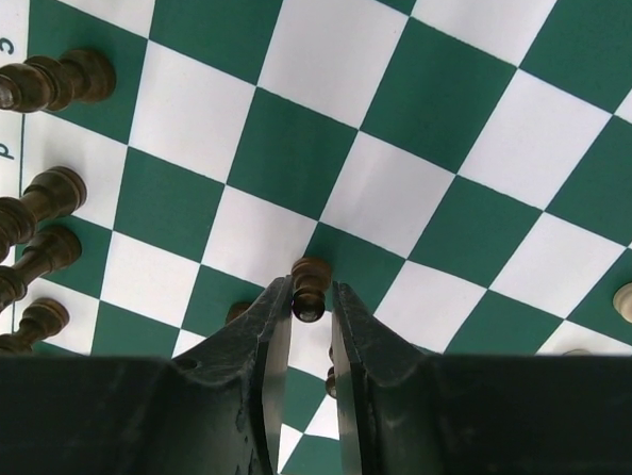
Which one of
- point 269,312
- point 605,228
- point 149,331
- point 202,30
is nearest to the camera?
point 269,312

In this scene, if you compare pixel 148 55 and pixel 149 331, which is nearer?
pixel 148 55

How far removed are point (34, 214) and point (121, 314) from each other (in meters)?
0.065

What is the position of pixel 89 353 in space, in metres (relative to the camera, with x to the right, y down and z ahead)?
(-0.107, 0.055, 0.196)

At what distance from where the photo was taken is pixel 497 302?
16.9 centimetres

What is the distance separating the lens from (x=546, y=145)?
0.139m

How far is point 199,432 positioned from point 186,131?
11.7 cm

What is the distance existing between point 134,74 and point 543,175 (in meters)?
0.143

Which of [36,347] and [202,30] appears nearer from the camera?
[202,30]

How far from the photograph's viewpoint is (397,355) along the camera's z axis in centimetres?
8.1

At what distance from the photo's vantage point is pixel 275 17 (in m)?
0.127

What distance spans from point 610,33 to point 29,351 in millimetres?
234

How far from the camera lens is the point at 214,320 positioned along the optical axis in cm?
18.2

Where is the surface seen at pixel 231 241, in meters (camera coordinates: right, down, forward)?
(-0.033, 0.002, 0.164)

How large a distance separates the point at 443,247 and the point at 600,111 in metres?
0.067

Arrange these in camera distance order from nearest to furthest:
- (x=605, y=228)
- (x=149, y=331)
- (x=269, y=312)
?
(x=269, y=312) → (x=605, y=228) → (x=149, y=331)

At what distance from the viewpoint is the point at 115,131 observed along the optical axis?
0.481ft

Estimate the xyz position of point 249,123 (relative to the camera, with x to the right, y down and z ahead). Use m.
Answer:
(-0.023, -0.039, 0.142)

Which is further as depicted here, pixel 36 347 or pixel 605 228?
pixel 36 347

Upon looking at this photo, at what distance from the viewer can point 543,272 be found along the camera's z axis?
0.161 m

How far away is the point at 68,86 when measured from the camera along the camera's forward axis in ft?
0.384

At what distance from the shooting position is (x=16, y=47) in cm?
13.6

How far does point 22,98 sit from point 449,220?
136 mm
